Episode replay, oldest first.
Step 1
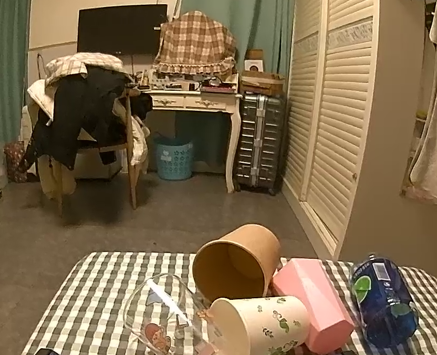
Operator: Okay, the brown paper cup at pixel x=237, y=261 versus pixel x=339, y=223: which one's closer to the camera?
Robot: It looks like the brown paper cup at pixel x=237, y=261 is nearer.
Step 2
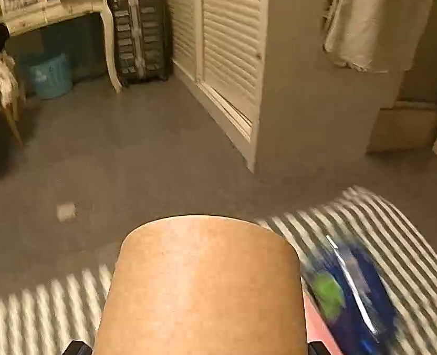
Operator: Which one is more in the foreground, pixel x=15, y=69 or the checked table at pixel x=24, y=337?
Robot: The checked table at pixel x=24, y=337 is the nearer one.
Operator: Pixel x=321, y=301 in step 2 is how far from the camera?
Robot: Somewhere near 0.9 feet.
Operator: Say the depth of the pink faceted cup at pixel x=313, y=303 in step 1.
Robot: Its depth is about 1.0 feet.
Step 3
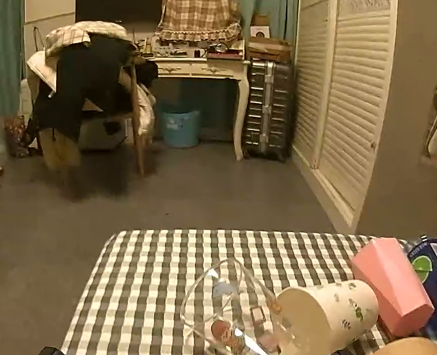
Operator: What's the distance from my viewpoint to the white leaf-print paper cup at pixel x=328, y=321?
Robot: It's roughly 0.7 feet from the lens.
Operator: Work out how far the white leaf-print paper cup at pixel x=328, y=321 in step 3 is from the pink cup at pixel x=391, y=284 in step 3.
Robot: About 0.4 feet apart.
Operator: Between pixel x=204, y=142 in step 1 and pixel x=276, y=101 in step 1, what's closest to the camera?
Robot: pixel x=276, y=101 in step 1
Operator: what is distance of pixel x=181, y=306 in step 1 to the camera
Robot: The camera is 0.9 feet from pixel x=181, y=306 in step 1.
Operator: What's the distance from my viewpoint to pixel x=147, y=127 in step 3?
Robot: Close to 5.8 feet.
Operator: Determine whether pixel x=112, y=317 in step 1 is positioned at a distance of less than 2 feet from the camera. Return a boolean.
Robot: True
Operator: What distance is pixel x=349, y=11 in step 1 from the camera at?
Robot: Around 4.6 feet.
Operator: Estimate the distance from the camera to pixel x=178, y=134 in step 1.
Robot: Its depth is about 8.6 feet.
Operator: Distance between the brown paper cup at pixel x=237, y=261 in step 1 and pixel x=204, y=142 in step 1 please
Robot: I get 7.4 feet.
